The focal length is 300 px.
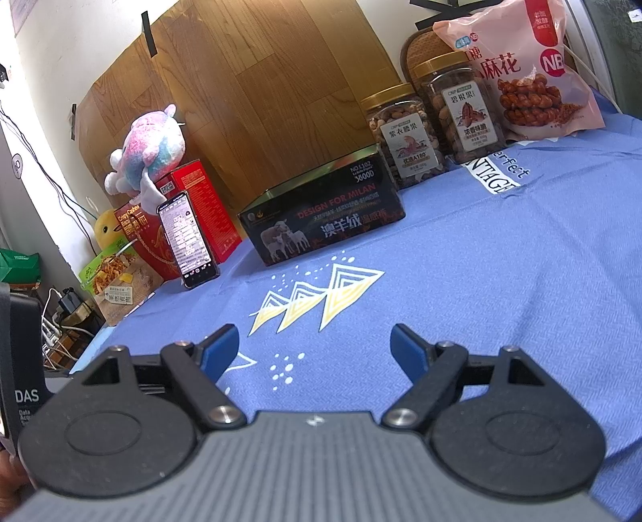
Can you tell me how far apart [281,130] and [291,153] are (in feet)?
0.165

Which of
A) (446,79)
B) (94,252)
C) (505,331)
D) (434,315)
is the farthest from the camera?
(94,252)

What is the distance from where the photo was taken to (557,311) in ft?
0.441

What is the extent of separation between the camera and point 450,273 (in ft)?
0.712

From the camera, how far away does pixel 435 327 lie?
182 millimetres

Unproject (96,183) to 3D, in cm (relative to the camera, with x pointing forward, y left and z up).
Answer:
(65.1, 60.4, 20.7)

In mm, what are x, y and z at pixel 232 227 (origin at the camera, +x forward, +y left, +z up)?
(602, 168, 62)

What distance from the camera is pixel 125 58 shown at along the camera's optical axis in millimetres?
471

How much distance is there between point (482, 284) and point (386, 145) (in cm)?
29.8

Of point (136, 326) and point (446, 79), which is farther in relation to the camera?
point (136, 326)

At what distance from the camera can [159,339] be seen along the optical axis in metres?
0.369

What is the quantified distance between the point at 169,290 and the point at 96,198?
1.431 feet

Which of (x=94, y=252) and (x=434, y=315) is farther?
(x=94, y=252)

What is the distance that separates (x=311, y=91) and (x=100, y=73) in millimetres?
551

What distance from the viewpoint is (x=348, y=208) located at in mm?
351

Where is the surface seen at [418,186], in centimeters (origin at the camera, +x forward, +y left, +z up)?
(41.5, -15.6, 10.6)

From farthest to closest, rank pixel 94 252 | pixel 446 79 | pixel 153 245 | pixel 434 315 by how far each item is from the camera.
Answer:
pixel 94 252 > pixel 153 245 > pixel 446 79 > pixel 434 315

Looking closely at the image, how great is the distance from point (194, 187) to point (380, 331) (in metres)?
0.453

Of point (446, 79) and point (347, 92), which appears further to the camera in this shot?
point (347, 92)

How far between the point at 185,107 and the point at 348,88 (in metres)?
0.336

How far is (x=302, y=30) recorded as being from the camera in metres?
0.419

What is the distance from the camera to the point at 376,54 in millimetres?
429

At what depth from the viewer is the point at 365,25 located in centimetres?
40.3
